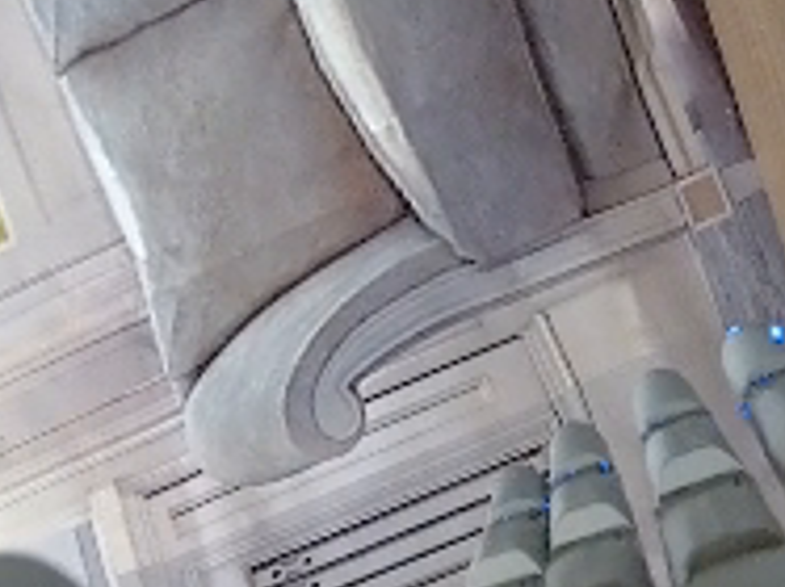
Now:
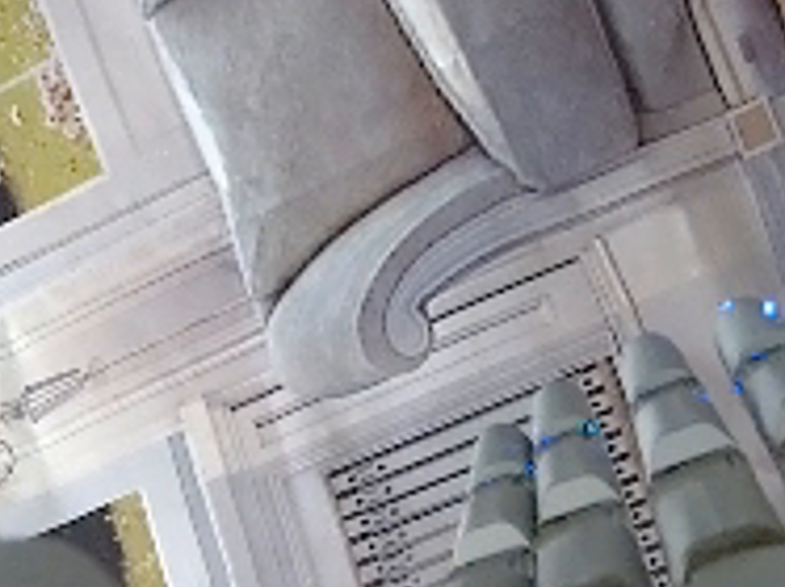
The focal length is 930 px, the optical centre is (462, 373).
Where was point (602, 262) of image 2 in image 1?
[544, 339]
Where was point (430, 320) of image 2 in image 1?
[362, 401]
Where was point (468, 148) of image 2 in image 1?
[402, 217]
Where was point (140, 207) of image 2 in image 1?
[48, 277]
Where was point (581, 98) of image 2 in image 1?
[521, 165]
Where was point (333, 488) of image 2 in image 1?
[255, 584]
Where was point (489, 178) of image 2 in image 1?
[424, 249]
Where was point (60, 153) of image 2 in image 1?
out of view
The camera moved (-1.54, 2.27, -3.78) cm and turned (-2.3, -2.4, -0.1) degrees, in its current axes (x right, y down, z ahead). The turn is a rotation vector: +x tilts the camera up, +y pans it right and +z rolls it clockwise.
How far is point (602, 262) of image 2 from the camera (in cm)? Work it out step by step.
Same point in image 1: (544, 339)
Lens distortion: small, but non-square pixels can throw off triangulation
Depth by eye ~ 55.2 cm
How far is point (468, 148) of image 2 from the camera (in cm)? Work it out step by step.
Same point in image 1: (402, 217)
Lens distortion: small, but non-square pixels can throw off triangulation
Depth by eye ~ 56.7 cm
